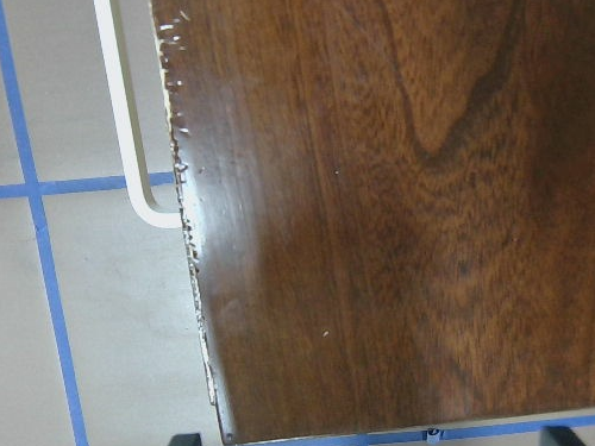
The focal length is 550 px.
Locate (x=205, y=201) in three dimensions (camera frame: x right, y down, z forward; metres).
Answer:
(-0.036, -0.008, 0.221)

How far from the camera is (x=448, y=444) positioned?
1.548 feet

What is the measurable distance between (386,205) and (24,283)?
0.349 m

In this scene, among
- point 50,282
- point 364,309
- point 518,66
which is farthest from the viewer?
point 50,282

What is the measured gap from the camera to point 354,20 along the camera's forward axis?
0.680ft

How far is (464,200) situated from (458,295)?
4.0cm

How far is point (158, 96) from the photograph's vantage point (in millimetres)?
422

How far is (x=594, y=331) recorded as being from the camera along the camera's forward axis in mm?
230

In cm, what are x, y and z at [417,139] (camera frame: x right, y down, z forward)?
(4.7, -3.3, 21.5)

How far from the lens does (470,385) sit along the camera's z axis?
0.772ft

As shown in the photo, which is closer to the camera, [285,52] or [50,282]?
[285,52]

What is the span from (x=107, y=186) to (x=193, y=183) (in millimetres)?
241

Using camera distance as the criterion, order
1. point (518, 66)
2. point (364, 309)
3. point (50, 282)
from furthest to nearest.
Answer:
point (50, 282)
point (364, 309)
point (518, 66)

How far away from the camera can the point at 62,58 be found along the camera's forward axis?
1.377 feet

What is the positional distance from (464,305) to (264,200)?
0.094 meters

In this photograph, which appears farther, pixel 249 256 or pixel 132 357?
pixel 132 357

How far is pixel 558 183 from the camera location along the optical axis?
218 millimetres

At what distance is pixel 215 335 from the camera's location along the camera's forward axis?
0.233 meters

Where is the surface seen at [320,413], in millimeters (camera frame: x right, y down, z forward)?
(10, 84, 239)

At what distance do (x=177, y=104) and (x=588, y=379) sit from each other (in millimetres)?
208

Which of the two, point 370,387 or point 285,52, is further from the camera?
point 370,387

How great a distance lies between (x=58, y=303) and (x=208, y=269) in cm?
28.1

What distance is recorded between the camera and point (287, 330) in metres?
0.232
